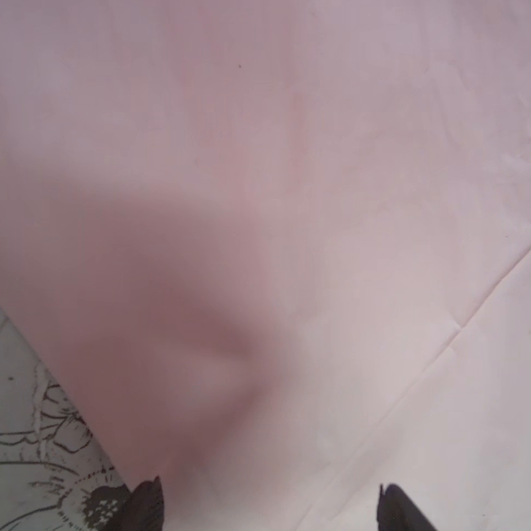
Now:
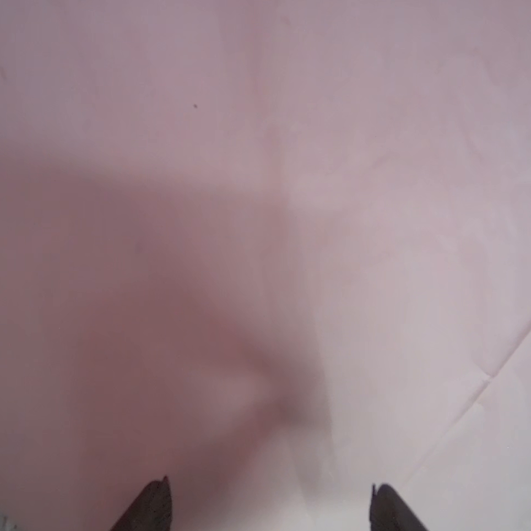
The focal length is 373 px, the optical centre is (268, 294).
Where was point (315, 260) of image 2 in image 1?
[322, 201]
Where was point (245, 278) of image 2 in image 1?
[265, 206]
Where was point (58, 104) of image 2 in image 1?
[123, 34]
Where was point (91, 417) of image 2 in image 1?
[125, 306]
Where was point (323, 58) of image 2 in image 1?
[336, 41]
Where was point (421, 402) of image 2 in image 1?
[403, 338]
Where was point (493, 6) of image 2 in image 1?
[464, 29]
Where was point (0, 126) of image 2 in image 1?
[74, 43]
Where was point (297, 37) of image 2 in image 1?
[316, 21]
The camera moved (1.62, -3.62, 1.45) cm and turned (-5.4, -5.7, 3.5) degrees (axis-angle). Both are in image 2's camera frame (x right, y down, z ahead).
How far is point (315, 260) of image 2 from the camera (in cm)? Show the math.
Match in image 1: (322, 201)
Lens distortion: small, but non-square pixels can throw off triangulation
Estimated depth ≈ 11.6 cm
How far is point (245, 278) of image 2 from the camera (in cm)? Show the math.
Match in image 1: (265, 206)
Lens distortion: small, but non-square pixels can throw off triangulation
Estimated depth ≈ 11.1 cm
